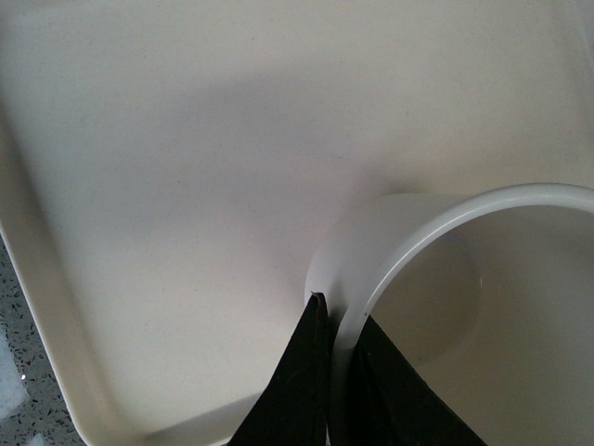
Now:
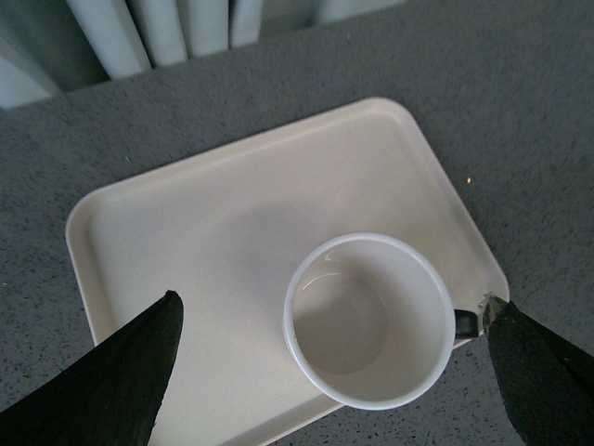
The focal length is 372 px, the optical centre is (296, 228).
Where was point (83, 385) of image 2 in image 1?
on the gripper
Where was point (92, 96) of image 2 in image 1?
out of view
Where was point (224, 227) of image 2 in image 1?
[227, 84]
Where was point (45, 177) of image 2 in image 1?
out of view
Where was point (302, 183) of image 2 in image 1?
[364, 16]
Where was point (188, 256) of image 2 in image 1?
[167, 131]
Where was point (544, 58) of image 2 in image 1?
out of view
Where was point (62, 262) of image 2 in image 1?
out of view
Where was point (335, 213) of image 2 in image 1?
[415, 76]
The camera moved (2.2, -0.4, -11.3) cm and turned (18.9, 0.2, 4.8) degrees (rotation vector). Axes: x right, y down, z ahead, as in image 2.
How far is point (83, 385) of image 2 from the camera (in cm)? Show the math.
Same point in image 1: it moves with the camera, so can't triangulate
Depth ≈ 6.6 cm
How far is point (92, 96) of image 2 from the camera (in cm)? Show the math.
Same point in image 1: out of view, so can't triangulate
Depth ≈ 33.3 cm
